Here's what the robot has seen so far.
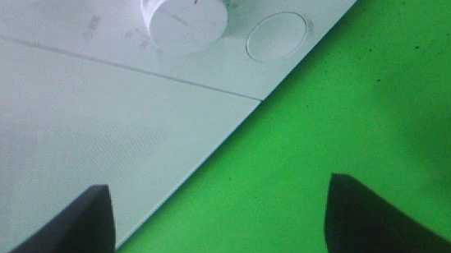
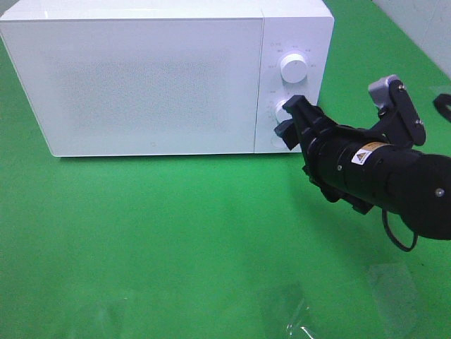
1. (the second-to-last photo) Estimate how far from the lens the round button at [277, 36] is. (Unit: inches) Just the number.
8.8
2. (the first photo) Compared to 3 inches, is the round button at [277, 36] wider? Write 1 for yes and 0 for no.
0
